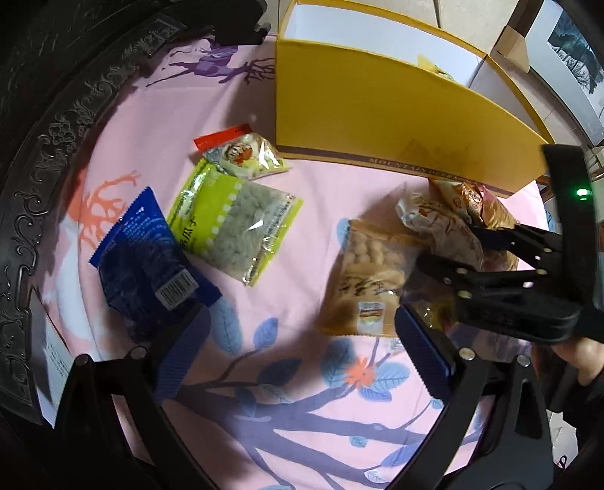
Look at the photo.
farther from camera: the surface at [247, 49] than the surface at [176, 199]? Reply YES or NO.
YES
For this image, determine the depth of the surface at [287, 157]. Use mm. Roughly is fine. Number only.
210
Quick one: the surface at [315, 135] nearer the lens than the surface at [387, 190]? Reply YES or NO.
YES
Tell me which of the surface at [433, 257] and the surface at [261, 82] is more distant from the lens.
surface at [261, 82]
